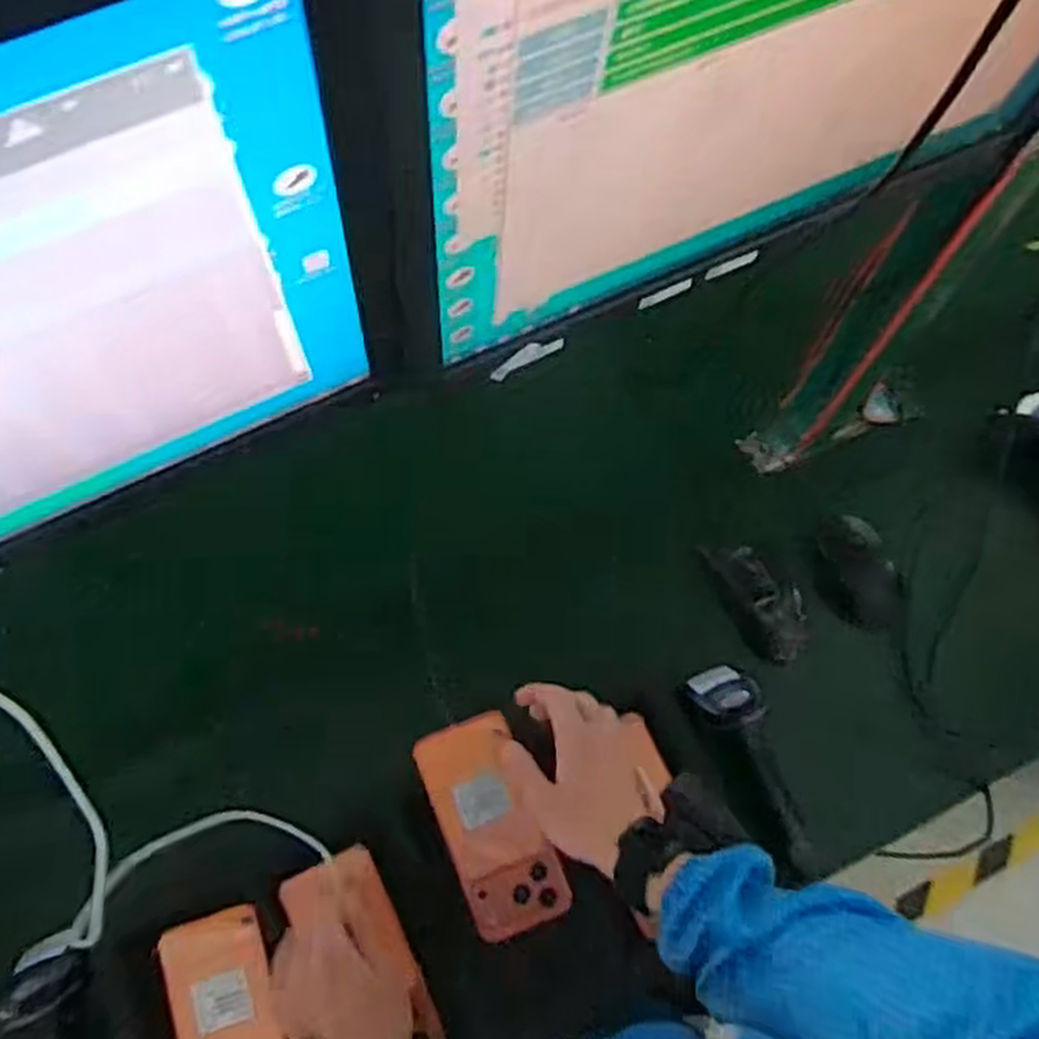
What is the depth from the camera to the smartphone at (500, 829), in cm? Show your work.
Edges: (454, 724), (532, 929)
Real size across the view ≈ 16.9 cm
Size in the image = sqrt((532 - 454)^2 + (929 - 724)^2) = 219 px
Focal length ≈ 920 px
Distance = focal length * real size / size in the image = 920 * 16.9 / 219 = 71.0 cm
